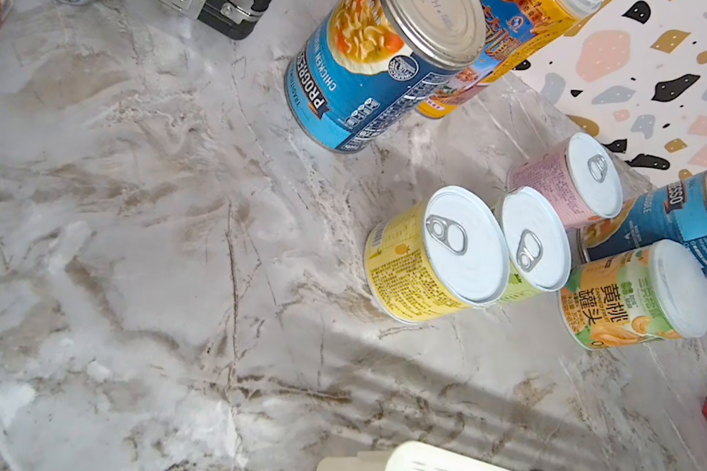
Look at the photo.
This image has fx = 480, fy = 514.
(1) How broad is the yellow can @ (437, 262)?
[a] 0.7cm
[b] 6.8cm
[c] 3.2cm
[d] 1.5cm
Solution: b
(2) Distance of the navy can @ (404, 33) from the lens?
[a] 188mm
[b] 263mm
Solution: b
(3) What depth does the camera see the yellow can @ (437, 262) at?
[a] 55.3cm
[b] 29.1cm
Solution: b
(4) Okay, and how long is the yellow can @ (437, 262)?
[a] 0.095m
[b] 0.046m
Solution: a
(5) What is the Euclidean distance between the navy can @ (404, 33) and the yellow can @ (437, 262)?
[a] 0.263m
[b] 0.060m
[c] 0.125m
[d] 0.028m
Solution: c
